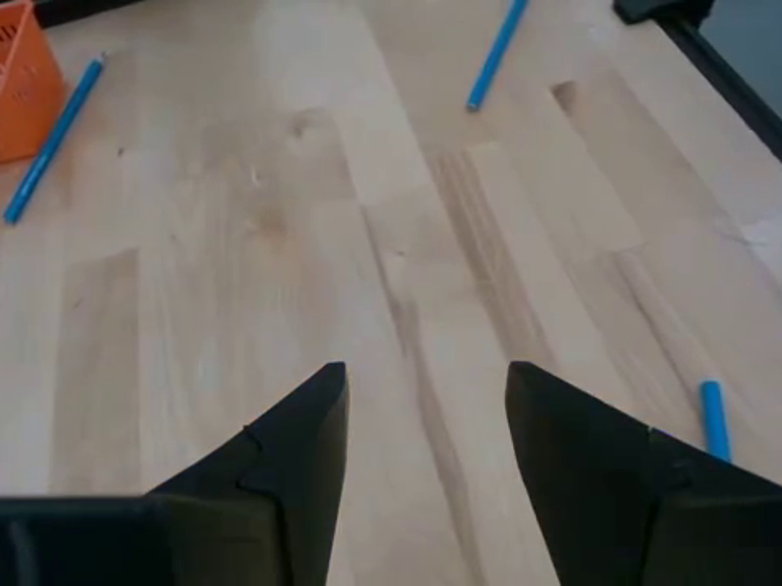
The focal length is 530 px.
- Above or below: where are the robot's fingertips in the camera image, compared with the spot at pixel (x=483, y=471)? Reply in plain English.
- In the camera image, the robot's fingertips are above the spot at pixel (x=483, y=471).
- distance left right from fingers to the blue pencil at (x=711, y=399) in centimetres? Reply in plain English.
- With respect to the gripper tips, the lateral displacement of the blue pencil at (x=711, y=399) is 13.4 centimeters to the right.
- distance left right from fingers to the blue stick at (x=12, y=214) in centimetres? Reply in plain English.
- With respect to the gripper tips, the lateral displacement of the blue stick at (x=12, y=214) is 26.3 centimeters to the left.
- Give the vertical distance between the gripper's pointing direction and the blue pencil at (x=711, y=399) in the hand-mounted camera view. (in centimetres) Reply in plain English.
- In the wrist camera image, the vertical offset of the blue pencil at (x=711, y=399) from the gripper's pointing line is 6.6 centimeters down.
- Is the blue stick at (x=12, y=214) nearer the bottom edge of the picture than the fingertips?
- No.
